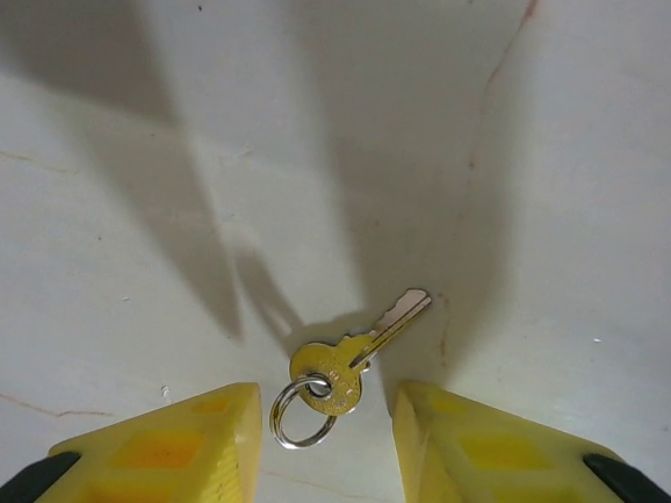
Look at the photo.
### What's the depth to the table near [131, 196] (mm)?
89 mm, roughly.

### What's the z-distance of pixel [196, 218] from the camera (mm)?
Somewhere near 88 mm.

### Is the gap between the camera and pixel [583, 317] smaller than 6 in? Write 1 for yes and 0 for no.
1

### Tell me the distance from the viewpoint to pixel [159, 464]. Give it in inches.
It's about 2.9 in away.

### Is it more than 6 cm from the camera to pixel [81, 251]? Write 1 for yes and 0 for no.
1

